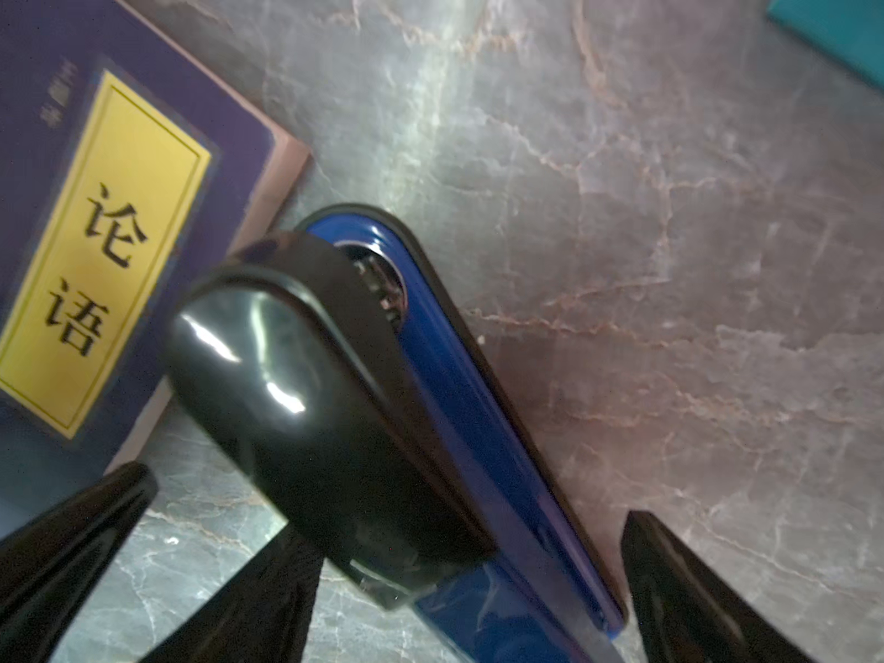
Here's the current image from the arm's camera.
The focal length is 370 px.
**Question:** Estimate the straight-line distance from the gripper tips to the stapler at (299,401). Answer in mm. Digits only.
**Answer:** 64

